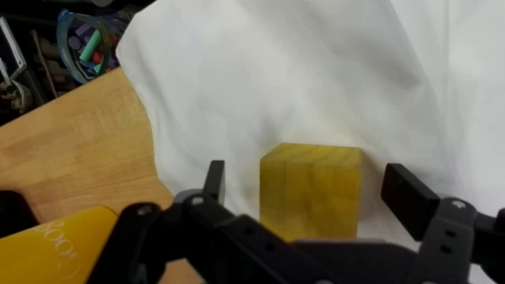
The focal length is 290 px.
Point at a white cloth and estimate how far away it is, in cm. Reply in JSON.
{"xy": [367, 74], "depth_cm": 16.8}
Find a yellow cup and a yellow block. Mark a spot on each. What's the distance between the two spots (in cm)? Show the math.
Yellow cup: at (49, 253), depth ≈ 22.3 cm
Yellow block: at (309, 172), depth ≈ 14.4 cm
Difference across the image ≈ 19.8 cm
Depth difference = 22.3 - 14.4 = 7.9 cm
Total distance = √(difference across the image² + depth difference²) = √(19.8² + 7.9²) = 21.3 cm
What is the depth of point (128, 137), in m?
0.261
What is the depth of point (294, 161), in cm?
15.0
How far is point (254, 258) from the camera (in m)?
0.079
